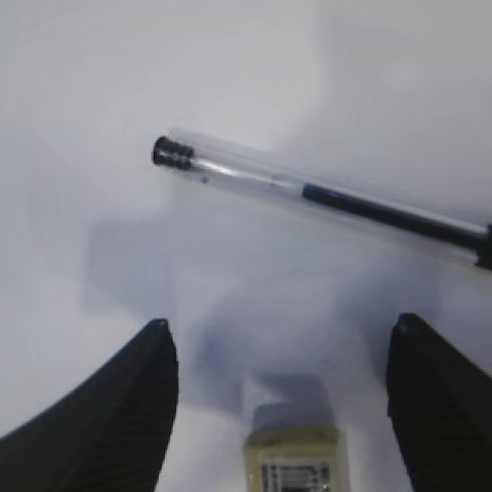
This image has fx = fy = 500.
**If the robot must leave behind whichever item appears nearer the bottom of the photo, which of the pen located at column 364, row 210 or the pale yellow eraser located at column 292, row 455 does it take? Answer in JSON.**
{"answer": "the pen"}

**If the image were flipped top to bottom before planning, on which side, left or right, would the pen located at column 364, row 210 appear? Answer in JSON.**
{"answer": "right"}

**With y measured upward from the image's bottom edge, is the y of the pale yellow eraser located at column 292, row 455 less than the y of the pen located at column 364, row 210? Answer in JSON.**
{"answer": "yes"}

